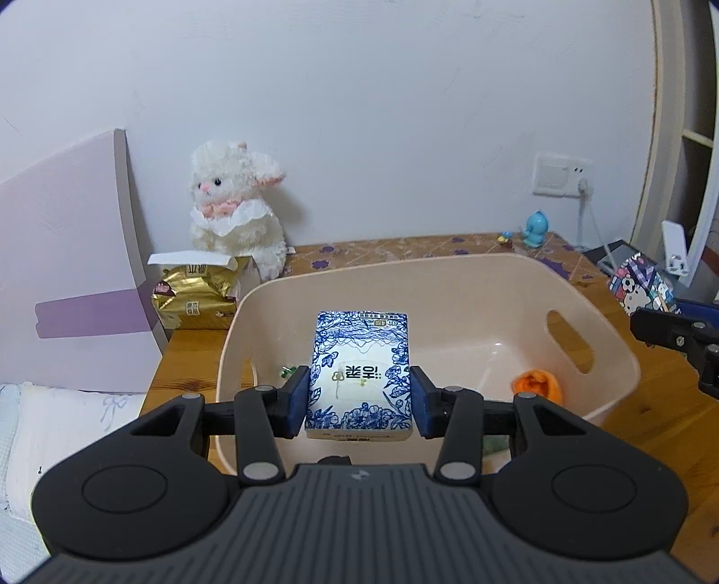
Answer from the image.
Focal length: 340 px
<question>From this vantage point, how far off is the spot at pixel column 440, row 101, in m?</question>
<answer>The spot at pixel column 440, row 101 lies at roughly 0.508 meters from the camera.</answer>
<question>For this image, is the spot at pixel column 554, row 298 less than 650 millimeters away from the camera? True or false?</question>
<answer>true</answer>
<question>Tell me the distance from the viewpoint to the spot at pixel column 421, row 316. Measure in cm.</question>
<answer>Relative to the camera, the spot at pixel column 421, row 316 sits at a depth of 35.2 centimeters.</answer>
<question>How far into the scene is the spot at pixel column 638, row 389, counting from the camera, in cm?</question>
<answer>The estimated depth of the spot at pixel column 638, row 389 from the camera is 29.6 centimeters.</answer>
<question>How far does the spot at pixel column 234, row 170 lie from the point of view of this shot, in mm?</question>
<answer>The spot at pixel column 234, row 170 is at a depth of 444 millimeters.</answer>
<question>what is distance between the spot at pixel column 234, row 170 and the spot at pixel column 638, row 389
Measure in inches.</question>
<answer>The distance from the spot at pixel column 234, row 170 to the spot at pixel column 638, row 389 is 24.6 inches.</answer>
